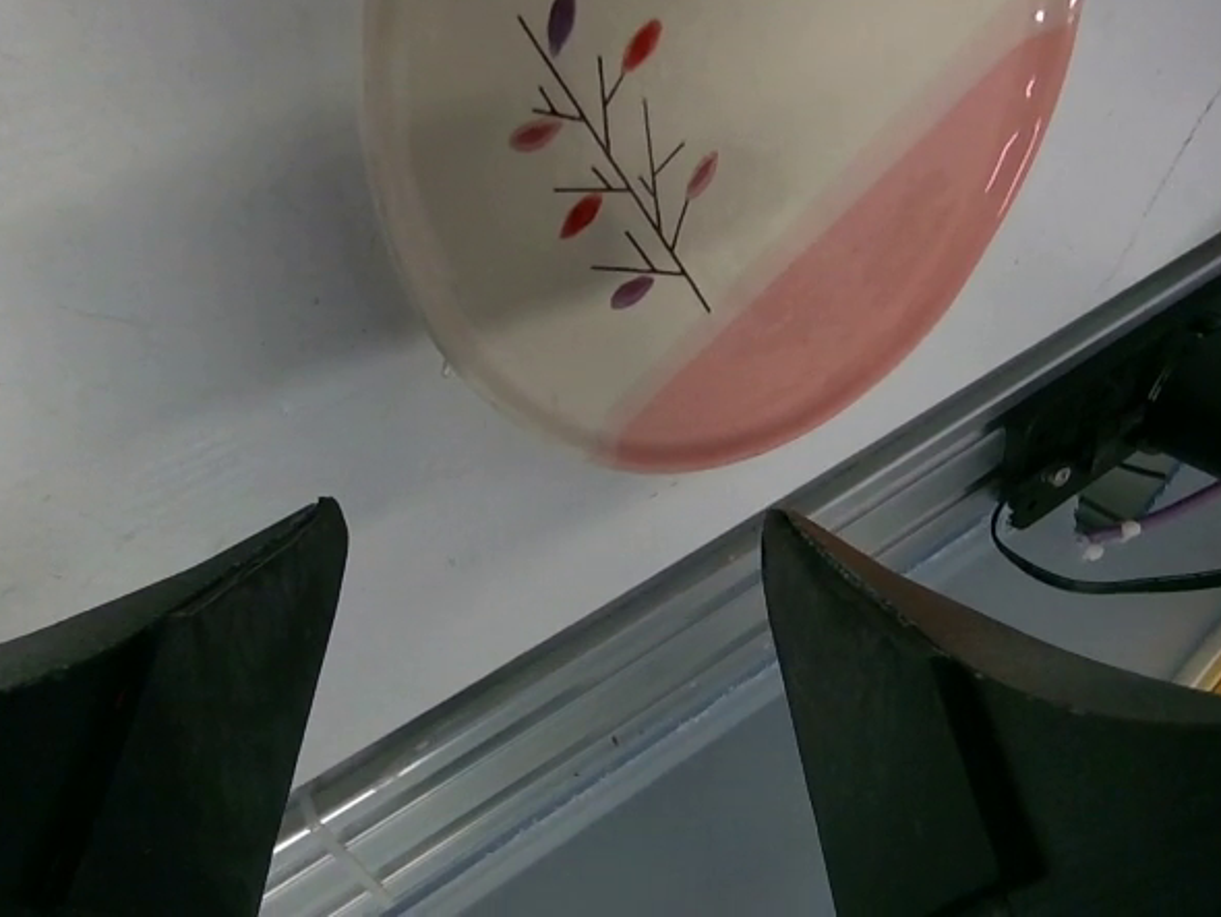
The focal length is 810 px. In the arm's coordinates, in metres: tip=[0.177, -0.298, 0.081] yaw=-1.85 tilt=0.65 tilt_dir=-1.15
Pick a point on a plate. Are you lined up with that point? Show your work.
Plate: pixel (694, 170)
Spot straight below the gripper: (423, 384)
Error right in the image ~ 0.076 m
Error up in the image ~ 0.047 m
Image right, in the arm's axes = (cos(yaw), sin(yaw)) = (cos(-1.85), sin(-1.85)) = (-0.276, -0.961)
Image up, in the arm's axes = (-sin(yaw), cos(yaw)) = (0.961, -0.276)
Move = error right * image right + error up * image up = 0.076 * (-0.276, -0.961) + 0.047 * (0.961, -0.276) = (0.024, -0.086) m
New position = tip + move = (0.177, -0.298) + (0.024, -0.086) = (0.201, -0.384) m
Distance to move = sqrt(0.024**2 + (-0.086)**2) = 0.089 m
Lined up (within 0.02 m)? 0.089 >= 0.02, so no
